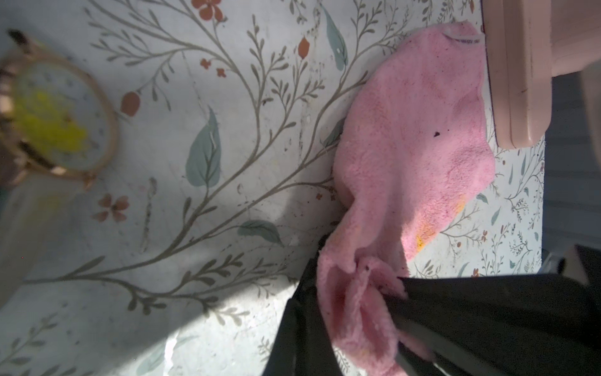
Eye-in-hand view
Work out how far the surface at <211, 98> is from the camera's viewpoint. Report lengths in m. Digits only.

0.095

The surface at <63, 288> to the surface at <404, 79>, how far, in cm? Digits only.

19.3

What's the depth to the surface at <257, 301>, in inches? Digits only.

4.5

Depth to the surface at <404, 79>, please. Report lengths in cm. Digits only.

13.9

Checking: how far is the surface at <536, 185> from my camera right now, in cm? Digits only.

34.5

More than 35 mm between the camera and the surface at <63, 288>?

yes

